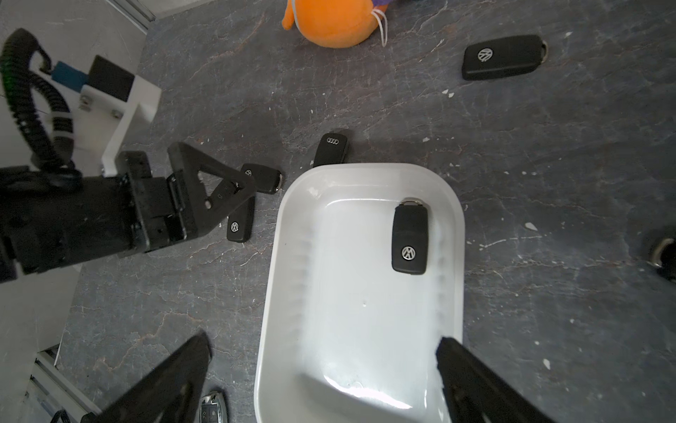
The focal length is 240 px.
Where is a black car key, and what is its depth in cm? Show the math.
Pixel: (409, 225)
Edges: (392, 236), (428, 238)
Apparent size = √((428 − 392)² + (238 − 236)²) = 36 px
Real size ≈ 3.3 cm
Distance from the camera = focal length × real size / apparent size = 240 × 3.3 / 36 = 22.0 cm
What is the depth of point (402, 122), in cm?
27.4
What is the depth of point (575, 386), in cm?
18.6
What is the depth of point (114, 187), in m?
0.166
